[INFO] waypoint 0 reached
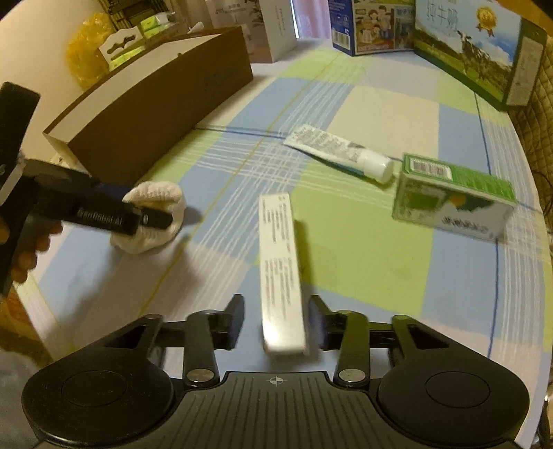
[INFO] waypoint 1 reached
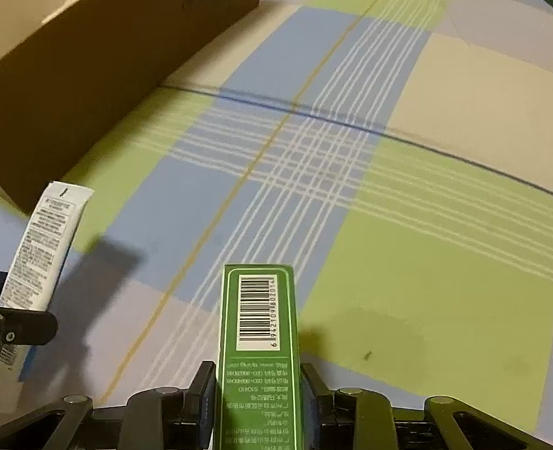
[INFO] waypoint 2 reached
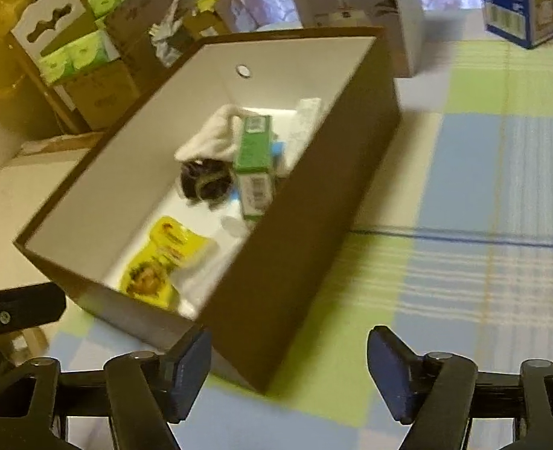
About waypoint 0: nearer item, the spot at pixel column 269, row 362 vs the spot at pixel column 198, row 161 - The spot at pixel column 269, row 362.
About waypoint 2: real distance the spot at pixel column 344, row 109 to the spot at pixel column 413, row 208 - 11.5 centimetres.
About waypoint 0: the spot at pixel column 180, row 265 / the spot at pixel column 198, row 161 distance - 15.4 centimetres.
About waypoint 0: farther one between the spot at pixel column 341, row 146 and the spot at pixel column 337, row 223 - The spot at pixel column 341, row 146.
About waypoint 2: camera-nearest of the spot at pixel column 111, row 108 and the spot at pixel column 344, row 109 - The spot at pixel column 344, row 109.
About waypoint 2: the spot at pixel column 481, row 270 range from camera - 33.6 centimetres.
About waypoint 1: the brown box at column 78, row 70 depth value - 27.7 centimetres.
